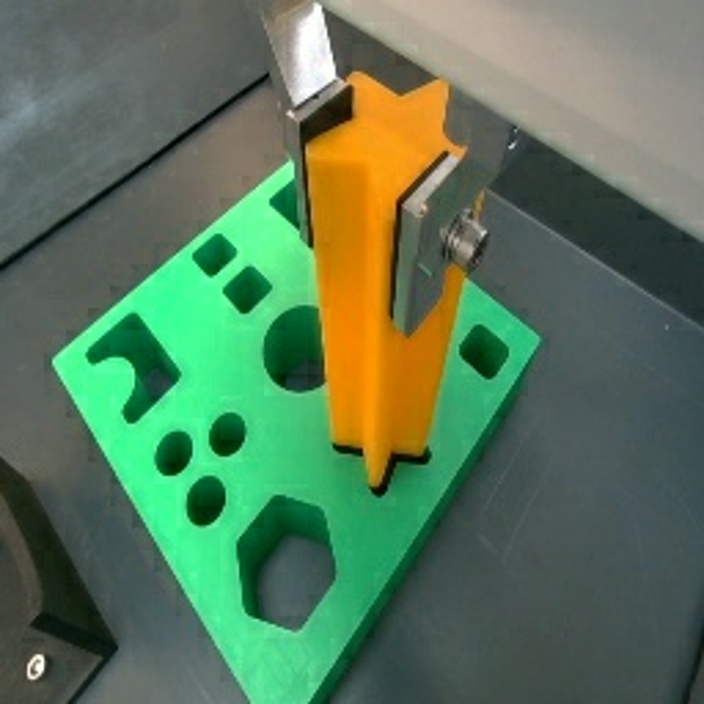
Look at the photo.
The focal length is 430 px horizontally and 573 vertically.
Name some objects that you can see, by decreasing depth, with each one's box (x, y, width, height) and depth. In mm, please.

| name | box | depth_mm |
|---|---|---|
| green board with holes | [55, 165, 484, 539] | 266 |
| black plastic part | [0, 459, 116, 245] | 196 |

